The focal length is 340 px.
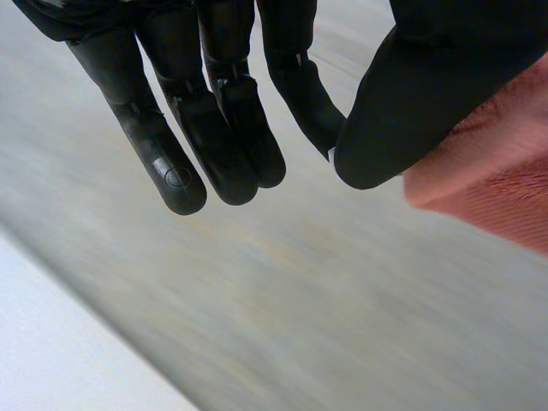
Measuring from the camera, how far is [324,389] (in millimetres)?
484

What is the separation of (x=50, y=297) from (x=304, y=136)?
495 millimetres

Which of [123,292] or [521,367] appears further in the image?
[123,292]

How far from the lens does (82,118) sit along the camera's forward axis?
2.040 feet

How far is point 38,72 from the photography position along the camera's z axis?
0.66 m

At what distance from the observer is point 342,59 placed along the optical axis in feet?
1.76

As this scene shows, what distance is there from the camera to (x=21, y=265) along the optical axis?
57.9cm

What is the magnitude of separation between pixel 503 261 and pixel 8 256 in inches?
31.04

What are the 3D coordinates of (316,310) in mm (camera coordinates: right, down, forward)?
(62, 152, 499)

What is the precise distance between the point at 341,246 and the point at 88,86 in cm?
54.8

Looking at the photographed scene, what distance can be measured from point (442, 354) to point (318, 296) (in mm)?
185

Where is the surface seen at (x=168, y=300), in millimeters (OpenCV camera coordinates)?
(-174, 151, 547)

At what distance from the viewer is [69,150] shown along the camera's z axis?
61.9cm

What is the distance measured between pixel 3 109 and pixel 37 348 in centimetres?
46.8

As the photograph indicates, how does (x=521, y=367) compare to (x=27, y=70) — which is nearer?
(x=521, y=367)

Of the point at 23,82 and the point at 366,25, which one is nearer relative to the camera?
the point at 366,25

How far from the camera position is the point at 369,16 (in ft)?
1.76

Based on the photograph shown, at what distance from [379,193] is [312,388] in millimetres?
302

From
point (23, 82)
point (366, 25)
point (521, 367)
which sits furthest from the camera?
point (23, 82)

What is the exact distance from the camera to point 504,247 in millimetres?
459

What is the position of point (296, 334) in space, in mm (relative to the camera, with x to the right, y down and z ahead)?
(33, 188, 501)

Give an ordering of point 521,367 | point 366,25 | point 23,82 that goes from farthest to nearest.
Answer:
1. point 23,82
2. point 366,25
3. point 521,367

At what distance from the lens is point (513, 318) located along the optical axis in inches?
17.60
